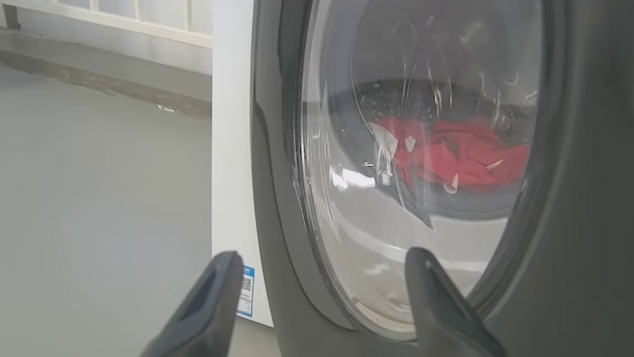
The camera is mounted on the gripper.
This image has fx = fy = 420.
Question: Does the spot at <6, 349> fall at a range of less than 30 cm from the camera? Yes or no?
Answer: No

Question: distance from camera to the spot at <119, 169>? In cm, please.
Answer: 111.6 cm

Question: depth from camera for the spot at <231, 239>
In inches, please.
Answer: 24.2 in

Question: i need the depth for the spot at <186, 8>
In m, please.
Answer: 1.247 m

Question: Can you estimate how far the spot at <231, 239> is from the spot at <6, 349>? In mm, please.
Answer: 390 mm

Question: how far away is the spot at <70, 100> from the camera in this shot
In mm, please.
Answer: 1477 mm

